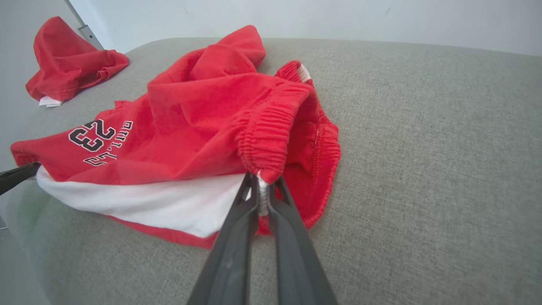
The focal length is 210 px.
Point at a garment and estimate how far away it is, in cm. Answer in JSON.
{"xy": [76, 66], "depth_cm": 33.2}
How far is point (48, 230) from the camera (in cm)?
17.9
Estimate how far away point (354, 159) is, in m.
0.154
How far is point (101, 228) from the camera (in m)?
0.167
